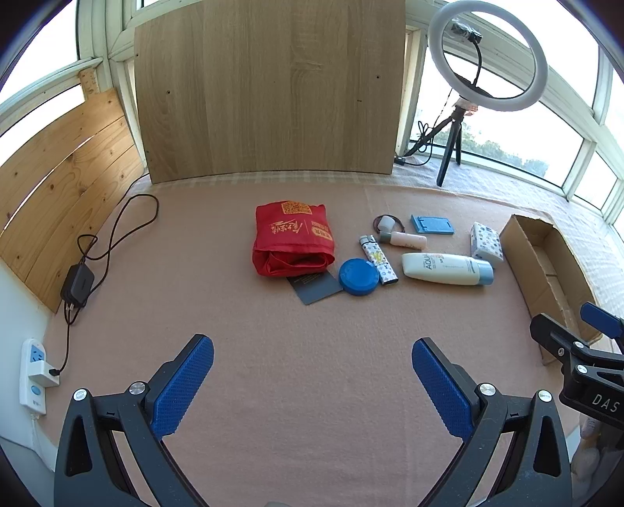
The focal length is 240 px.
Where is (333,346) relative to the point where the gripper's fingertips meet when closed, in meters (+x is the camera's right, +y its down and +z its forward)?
(0.022, 0.051, 0.113)

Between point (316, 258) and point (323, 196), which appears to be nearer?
point (316, 258)

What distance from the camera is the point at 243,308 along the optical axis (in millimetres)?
269

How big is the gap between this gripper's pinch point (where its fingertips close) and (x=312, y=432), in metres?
0.135

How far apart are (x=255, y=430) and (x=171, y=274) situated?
0.233 metres

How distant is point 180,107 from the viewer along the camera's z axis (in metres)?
0.349

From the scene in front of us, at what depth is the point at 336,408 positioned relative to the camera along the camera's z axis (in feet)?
0.664

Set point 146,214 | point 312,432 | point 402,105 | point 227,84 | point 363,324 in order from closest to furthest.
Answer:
point 312,432
point 363,324
point 227,84
point 146,214
point 402,105

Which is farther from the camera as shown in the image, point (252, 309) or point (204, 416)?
point (252, 309)

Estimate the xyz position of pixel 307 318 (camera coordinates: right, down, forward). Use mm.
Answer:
(-6, 58, 264)

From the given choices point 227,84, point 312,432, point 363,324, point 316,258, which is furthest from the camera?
point 227,84

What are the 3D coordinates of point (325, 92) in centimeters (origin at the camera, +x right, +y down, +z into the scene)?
(2.2, -31.8, 35.7)

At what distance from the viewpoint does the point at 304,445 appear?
0.179 meters

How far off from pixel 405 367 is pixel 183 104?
0.571m

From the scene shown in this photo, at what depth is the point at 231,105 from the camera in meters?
0.363

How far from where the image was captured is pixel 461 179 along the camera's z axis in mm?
490

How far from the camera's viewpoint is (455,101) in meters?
0.371

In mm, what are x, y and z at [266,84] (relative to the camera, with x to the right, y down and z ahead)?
(-85, -333, 342)

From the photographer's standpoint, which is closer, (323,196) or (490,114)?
(323,196)

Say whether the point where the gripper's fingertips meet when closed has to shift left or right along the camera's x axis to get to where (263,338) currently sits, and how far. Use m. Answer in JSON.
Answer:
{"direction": "left", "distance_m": 0.053}

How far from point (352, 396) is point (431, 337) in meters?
0.115

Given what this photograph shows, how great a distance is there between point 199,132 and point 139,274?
302 millimetres

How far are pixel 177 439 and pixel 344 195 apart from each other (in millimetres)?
432

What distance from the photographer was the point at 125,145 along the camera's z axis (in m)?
0.403

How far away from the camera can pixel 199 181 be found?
1.464 feet

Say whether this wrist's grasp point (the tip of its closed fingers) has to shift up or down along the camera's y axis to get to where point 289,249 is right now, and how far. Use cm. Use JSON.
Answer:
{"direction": "up", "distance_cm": 5.4}

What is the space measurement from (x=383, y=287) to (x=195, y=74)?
502 millimetres
